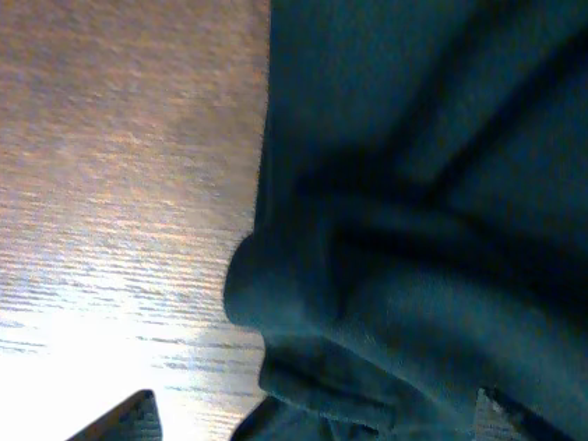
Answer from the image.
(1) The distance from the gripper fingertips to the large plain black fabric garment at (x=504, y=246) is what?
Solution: about 8.2 cm
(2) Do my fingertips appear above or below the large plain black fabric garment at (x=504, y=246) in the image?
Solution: below
